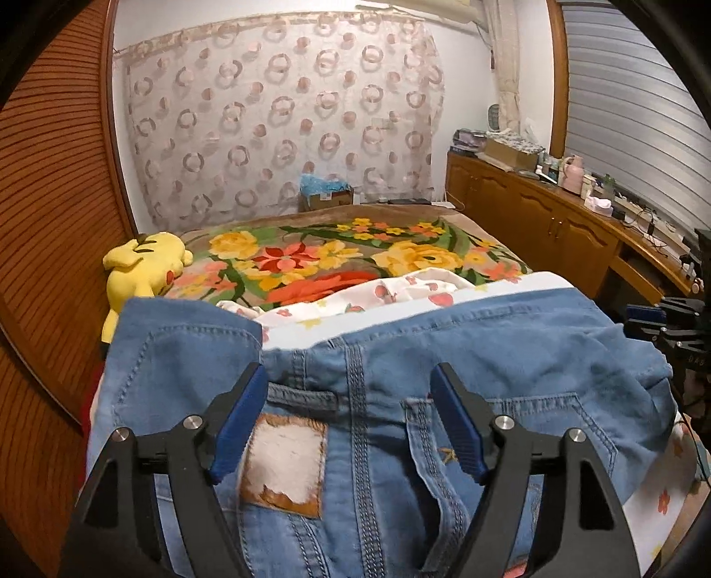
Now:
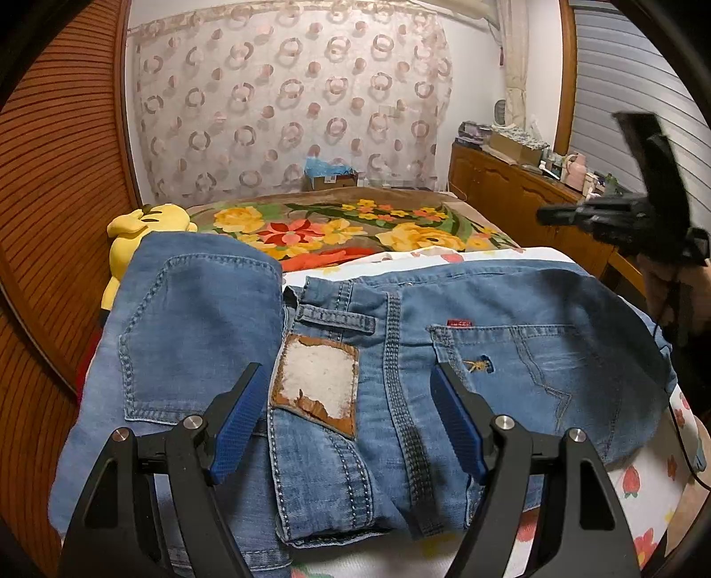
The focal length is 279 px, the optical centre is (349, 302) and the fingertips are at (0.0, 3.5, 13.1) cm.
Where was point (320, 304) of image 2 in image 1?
[280, 382]
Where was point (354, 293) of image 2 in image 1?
[309, 369]
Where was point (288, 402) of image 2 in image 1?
[253, 497]
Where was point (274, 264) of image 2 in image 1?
[252, 329]
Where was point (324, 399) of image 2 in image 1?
[290, 484]
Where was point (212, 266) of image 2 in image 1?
[190, 339]
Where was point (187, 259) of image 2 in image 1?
[167, 330]
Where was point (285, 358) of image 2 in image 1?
[252, 446]
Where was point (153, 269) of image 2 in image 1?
[137, 338]
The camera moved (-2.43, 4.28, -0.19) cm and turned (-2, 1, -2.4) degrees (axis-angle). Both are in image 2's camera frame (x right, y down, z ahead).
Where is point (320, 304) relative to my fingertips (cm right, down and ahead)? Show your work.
Same point in image 1: (280, 382)
Lens distortion: small
With the camera's turn undone = (280, 382) rotated by (2, -1, 2.4) degrees = (272, 369)
Parallax in y = 369 - 304 = 65 px
Pixels from centre = 369 - 302 = 67 px
Depth = (focal length × move down - pixels from centre × move ahead) / parallax = (279 × 4.28 - 67 × (-0.19)) / 65 = (1194.12 - (-12.73)) / 65 = 1206.85 / 65 = 18.6 cm
Right of the camera = (x - centre x) × depth / focal length = (320 - 349) × 18.6 / 279 = -1.9 cm
Down from the camera = (y - centre y) × depth / focal length = (304 - 302) × 18.6 / 279 = 0.1 cm
From the fingertips = (right, down, depth) - fingertips = (-1.9, 0.1, 18.6) - (0.0, 3.5, 13.1) = (-1.9, -3.4, 5.5) cm
Between the fingers? no
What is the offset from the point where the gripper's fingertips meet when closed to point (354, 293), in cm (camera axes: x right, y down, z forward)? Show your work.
Same point in image 1: (309, 369)
Lens distortion: small
With the camera's turn undone = (309, 369) rotated by (2, -1, 2.4) degrees = (302, 357)
Parallax in y = 357 - 293 = 64 px
Pixels from centre = 357 - 302 = 55 px
Depth = (focal length × move down - pixels from centre × move ahead) / parallax = (279 × 4.28 - 55 × (-0.19)) / 64 = (1194.12 - (-10.45)) / 64 = 1204.57 / 64 = 18.8 cm
Right of the camera = (x - centre x) × depth / focal length = (354 - 349) × 18.8 / 279 = 0.3 cm
Down from the camera = (y - centre y) × depth / focal length = (293 - 302) × 18.8 / 279 = -0.6 cm
From the fingertips = (right, down, depth) - fingertips = (0.3, -0.6, 18.8) - (0.0, 3.5, 13.1) = (0.3, -4.1, 5.7) cm
Between the fingers? no
